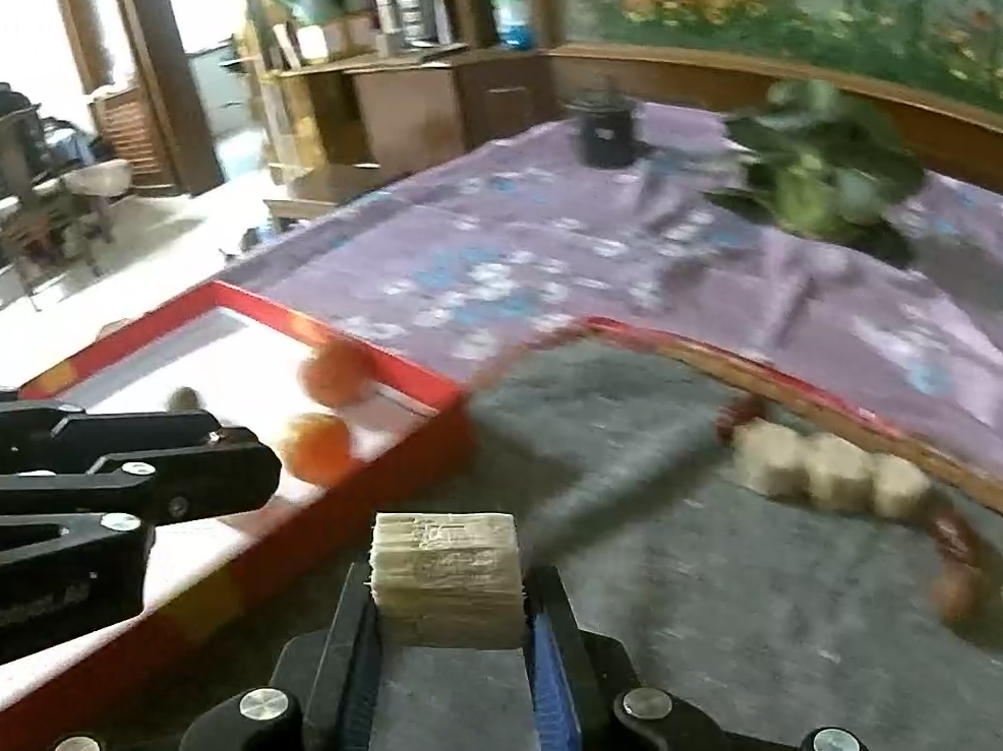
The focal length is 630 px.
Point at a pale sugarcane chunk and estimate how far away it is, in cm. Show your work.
Pixel: (447, 576)
Edges: (370, 582), (523, 582)
Span in the image = 523 - 370 = 153 px
Actual span: about 2.7 cm
Depth = focal length * actual span / span in the image = 630 * 2.7 / 153 = 11.1 cm
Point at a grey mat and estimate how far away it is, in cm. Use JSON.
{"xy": [742, 620], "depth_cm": 19.3}
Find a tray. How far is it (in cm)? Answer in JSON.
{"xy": [335, 539], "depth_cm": 23.8}
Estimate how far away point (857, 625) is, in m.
0.178
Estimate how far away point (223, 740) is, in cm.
6.8
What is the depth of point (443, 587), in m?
0.108
